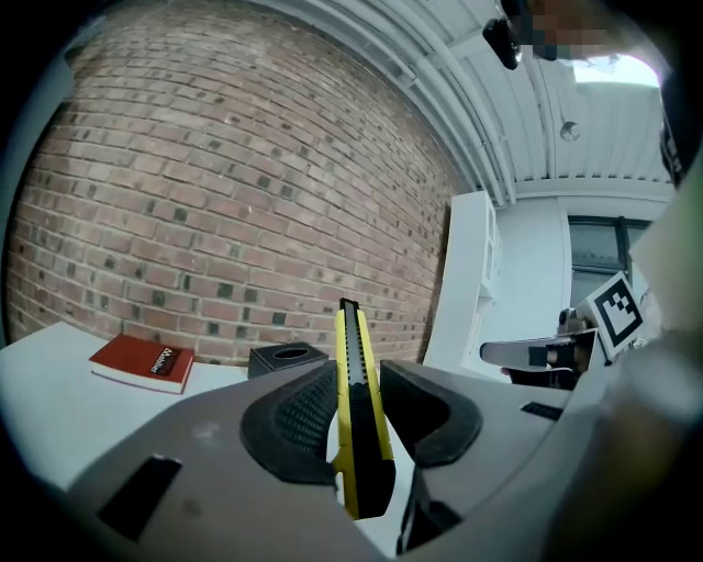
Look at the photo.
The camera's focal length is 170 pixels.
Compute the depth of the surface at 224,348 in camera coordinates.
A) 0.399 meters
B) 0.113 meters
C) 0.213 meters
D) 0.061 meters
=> A
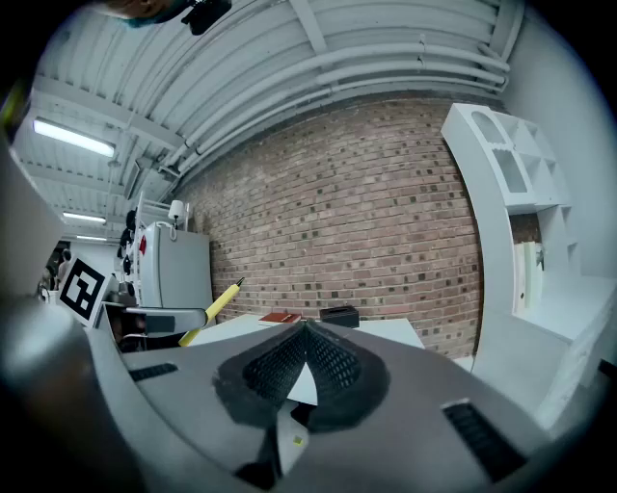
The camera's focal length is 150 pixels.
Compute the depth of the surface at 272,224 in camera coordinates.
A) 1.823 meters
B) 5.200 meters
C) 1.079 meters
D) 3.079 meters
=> C
